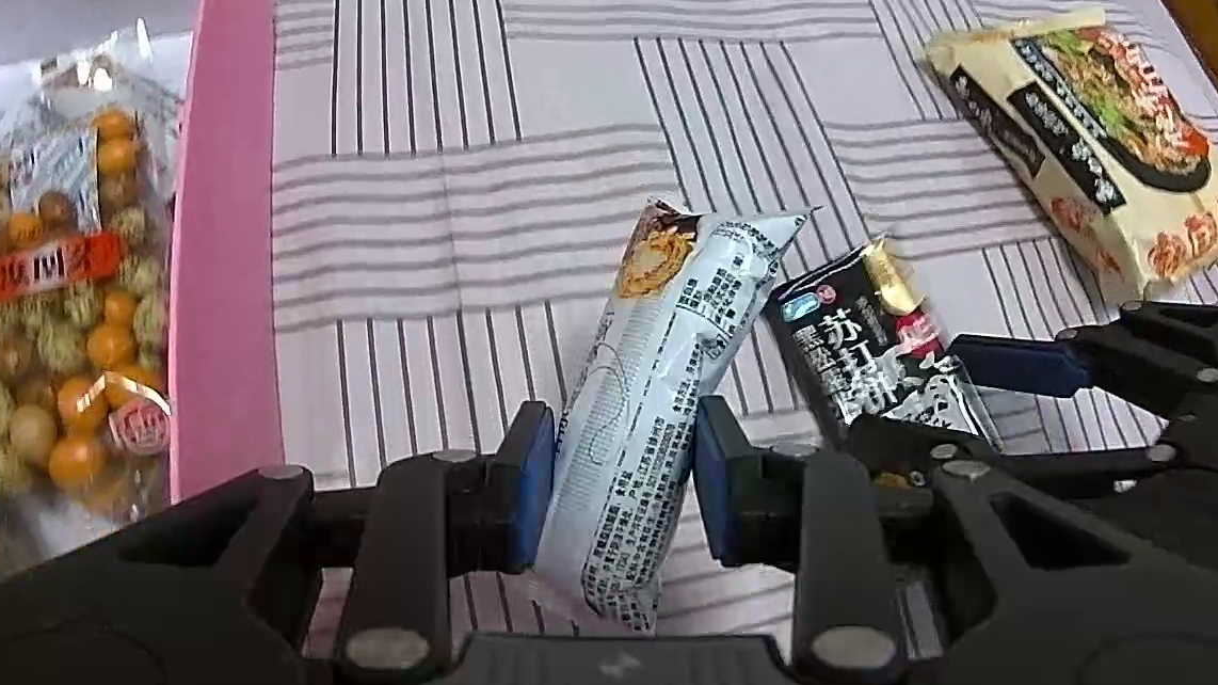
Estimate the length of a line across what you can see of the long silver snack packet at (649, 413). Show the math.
Physical size ≈ 7.9 cm
Edges: (579, 600), (724, 216)
Size in pixels = √((724 − 579)² + (600 − 216)²) = 410 px
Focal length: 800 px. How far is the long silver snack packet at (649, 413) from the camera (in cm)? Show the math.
Depth = focal length × physical size / size in pixels = 800 × 7.9 / 410 = 15.4 cm
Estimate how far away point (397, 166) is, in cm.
30.6
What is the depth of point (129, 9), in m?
0.30
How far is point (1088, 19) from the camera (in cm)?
40.8
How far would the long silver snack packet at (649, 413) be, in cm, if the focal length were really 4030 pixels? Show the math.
Depth = focal length × physical size / size in pixels = 4030 × 7.9 / 410 = 77.7 cm
